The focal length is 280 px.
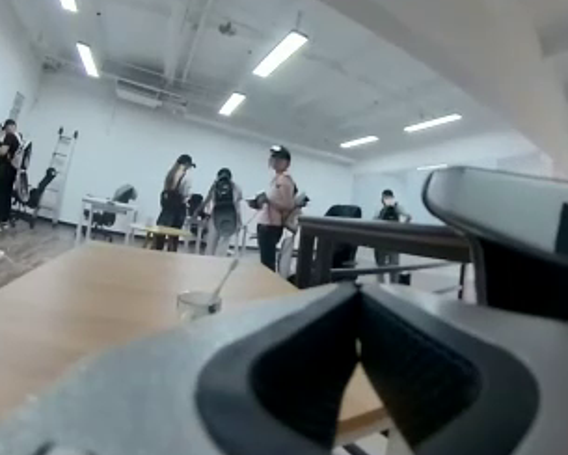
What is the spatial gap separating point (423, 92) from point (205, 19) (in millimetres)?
3505

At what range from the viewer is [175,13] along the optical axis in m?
2.661

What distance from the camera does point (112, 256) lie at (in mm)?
1021

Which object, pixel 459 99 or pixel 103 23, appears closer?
pixel 103 23

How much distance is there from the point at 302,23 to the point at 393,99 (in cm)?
237.7

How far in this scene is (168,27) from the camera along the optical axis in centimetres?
297.9

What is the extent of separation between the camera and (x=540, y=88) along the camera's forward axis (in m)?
2.106

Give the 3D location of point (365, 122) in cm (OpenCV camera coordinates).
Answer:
(160.0, -205.1, 509.4)

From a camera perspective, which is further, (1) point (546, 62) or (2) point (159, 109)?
(2) point (159, 109)

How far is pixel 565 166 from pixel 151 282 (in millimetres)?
5153

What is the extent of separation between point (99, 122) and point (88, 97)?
0.460m

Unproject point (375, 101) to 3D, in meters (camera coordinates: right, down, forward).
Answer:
(1.621, -2.235, 4.504)

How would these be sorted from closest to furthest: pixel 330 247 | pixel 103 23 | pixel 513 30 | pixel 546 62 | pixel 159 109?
1. pixel 330 247
2. pixel 513 30
3. pixel 546 62
4. pixel 103 23
5. pixel 159 109

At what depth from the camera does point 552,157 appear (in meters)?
2.676

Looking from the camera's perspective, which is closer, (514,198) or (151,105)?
(514,198)

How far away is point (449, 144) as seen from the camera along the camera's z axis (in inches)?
181.31

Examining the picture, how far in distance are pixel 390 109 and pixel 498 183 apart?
5.372 meters

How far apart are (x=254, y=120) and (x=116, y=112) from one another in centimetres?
248.7

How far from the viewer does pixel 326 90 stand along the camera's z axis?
4.401 metres

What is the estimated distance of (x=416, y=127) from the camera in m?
4.316

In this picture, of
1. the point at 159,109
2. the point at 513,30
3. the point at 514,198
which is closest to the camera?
the point at 514,198

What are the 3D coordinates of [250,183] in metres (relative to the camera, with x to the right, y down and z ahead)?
(-0.649, -0.815, 5.381)

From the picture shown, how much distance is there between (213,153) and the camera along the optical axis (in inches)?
198.54
